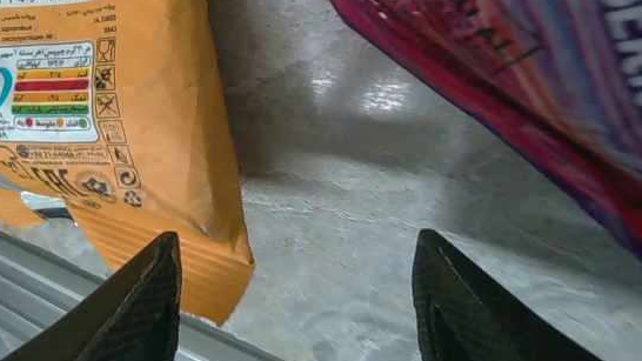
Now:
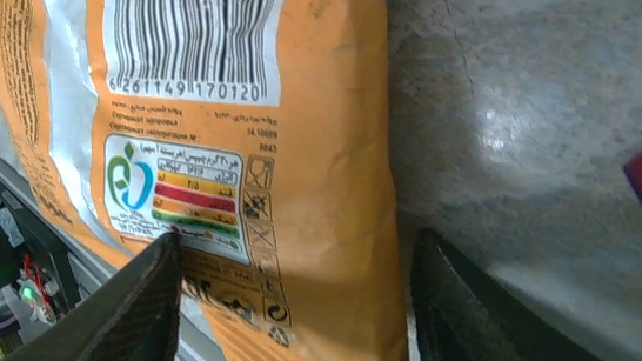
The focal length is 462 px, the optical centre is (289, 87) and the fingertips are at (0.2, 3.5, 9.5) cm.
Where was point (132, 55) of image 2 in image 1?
out of view
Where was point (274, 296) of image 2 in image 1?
[123, 163]
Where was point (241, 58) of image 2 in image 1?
out of view
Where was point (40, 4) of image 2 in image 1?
out of view
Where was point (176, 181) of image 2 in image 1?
[38, 75]
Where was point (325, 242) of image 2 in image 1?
[159, 97]
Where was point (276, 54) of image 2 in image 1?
out of view
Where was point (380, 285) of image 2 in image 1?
[209, 127]
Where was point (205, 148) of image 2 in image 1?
[63, 43]
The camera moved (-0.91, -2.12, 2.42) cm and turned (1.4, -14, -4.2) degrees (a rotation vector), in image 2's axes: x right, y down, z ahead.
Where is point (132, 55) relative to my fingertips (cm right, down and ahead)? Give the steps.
Same point in image 1: out of view, so can't triangulate
Depth by eye ≈ 9.8 cm
Right of the camera = (x − centre x) × depth ÷ focal length = (132 − 289) × 9.8 ÷ 462 = -3.3 cm
Down from the camera = (y − centre y) × depth ÷ focal length = (55 − 87) × 9.8 ÷ 462 = -0.7 cm
From the fingertips = (right, down, depth) − fingertips = (-3.3, -0.7, 9.8) − (0.2, 3.5, 9.5) = (-3.5, -4.2, 0.3) cm
Between the fingers? no
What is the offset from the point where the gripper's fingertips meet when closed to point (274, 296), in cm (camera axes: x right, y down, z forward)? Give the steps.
Same point in image 1: (123, 163)
Lens distortion: small
With the camera's turn undone = (123, 163) rotated by (-1.4, 14, 4.2) degrees = (237, 162)
Disparity in y = 162 − 296 = -134 px
Pixels from centre = 162 − 87 = 75 px
Depth = (focal length × move down − pixels from centre × move ahead) ÷ disparity = (462 × (-2.12) − 75 × 2.42) ÷ (-134) = (-979.44 − 181.5) ÷ (-134) = -1160.94 ÷ (-134) = 8.7 cm
Right of the camera = (x − centre x) × depth ÷ focal length = (274 − 289) × 8.7 ÷ 462 = -0.3 cm
Down from the camera = (y − centre y) × depth ÷ focal length = (296 − 87) × 8.7 ÷ 462 = 3.9 cm
From the fingertips = (right, down, depth) − fingertips = (-0.3, 3.9, 8.7) − (0.2, 3.5, 9.5) = (-0.5, 0.4, -0.8) cm
Between the fingers? yes
